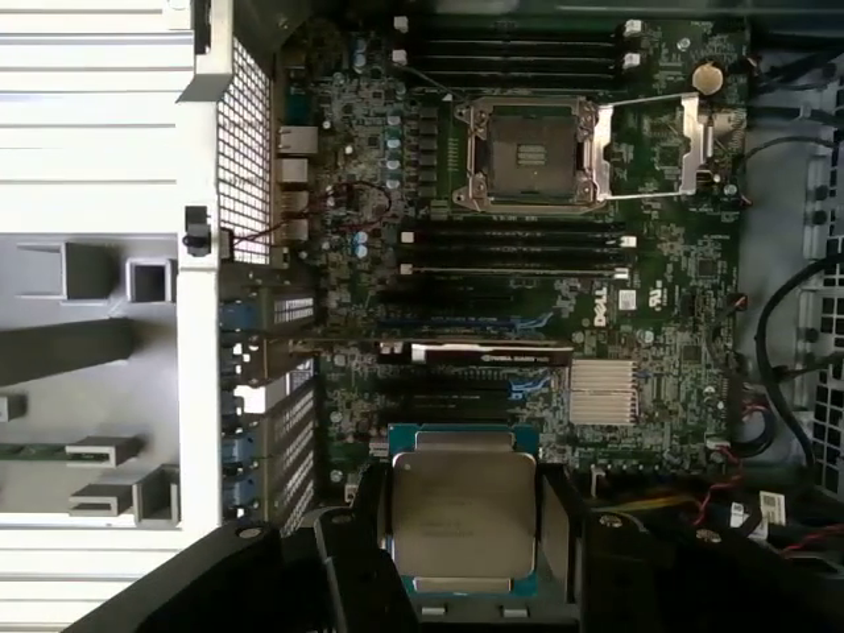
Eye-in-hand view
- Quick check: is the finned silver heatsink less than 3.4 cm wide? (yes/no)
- No.
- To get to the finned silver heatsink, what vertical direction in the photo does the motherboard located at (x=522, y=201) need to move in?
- Down.
